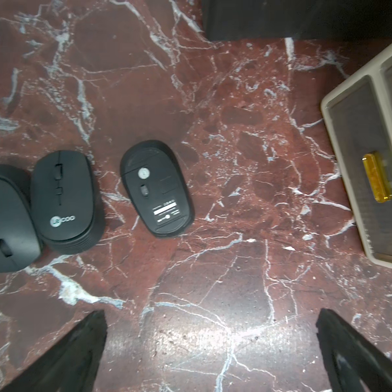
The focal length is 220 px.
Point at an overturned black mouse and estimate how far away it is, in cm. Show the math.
Pixel: (158, 188)
Opposite edges: (137, 144), (177, 234)
Span in the image = √((177 - 137)² + (234 - 144)²) = 98 px
Physical span ≈ 9.5 cm
Depth = focal length × physical span / span in the image = 220 × 9.5 / 98 = 21.3 cm
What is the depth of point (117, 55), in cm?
25.3
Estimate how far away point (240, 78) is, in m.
0.276
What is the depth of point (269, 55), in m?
0.284
